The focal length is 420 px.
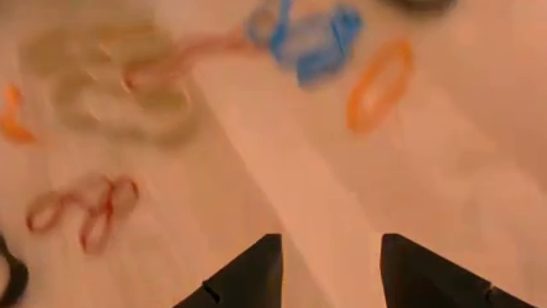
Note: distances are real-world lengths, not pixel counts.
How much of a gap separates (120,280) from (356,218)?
16.2 cm

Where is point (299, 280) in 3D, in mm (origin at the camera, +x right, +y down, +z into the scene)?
(16, 76, 249)

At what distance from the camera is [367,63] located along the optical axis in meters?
0.321

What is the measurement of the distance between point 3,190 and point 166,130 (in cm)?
14.8

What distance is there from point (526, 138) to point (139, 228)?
264 millimetres

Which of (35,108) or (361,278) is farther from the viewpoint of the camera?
(35,108)

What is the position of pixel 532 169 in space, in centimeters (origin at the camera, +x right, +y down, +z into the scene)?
(15.6, 0.9, 24.6)

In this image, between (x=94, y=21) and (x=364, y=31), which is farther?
(x=94, y=21)

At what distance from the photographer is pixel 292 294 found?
0.246 metres

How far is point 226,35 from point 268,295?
0.328m

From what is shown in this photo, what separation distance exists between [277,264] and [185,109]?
27.1cm

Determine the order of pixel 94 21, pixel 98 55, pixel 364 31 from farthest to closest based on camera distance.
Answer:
1. pixel 94 21
2. pixel 98 55
3. pixel 364 31

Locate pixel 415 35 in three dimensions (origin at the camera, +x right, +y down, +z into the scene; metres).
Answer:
(0.109, -0.090, 0.323)

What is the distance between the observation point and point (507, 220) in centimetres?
23.5

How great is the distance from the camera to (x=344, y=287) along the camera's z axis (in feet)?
0.787

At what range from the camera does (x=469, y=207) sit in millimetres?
245

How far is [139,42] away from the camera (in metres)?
0.400

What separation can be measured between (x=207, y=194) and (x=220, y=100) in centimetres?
8.2

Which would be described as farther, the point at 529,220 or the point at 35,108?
the point at 35,108

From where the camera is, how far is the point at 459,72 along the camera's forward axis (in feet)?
0.969

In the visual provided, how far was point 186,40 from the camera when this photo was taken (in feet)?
1.268

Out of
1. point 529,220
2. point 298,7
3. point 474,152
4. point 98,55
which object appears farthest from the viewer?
point 98,55

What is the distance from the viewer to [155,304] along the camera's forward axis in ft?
0.868
